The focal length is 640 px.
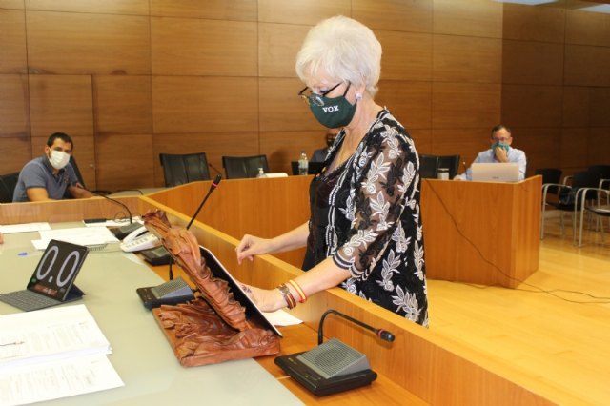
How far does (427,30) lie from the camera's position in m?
8.52

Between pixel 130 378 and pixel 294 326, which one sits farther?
pixel 294 326

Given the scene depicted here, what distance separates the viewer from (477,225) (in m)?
5.22

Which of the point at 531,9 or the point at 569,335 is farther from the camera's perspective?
the point at 531,9

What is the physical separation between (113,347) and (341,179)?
0.74 m

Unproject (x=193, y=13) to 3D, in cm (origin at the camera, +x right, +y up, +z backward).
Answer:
(-124, 211, -711)

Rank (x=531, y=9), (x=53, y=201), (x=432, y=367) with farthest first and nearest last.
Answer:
(x=531, y=9)
(x=53, y=201)
(x=432, y=367)

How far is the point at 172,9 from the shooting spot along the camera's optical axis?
6.98 m

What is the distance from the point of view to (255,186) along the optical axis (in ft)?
18.2

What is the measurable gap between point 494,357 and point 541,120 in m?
8.96

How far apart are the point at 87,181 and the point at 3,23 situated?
1741 mm

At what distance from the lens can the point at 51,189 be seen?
484 cm

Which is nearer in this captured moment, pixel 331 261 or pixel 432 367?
pixel 432 367

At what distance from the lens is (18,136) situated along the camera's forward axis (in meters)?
6.43

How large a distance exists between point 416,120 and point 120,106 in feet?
12.7

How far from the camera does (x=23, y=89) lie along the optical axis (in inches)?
252

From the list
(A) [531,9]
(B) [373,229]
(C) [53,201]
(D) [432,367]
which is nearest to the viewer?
(D) [432,367]

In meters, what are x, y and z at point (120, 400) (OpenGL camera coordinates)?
(-0.35, -0.37, -1.20)

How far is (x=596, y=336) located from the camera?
156 inches

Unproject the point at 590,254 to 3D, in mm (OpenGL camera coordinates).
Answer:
(2877, -524, -6406)

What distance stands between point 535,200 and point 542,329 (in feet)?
5.40

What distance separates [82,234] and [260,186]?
2624 mm

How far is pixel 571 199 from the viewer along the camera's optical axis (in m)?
7.12
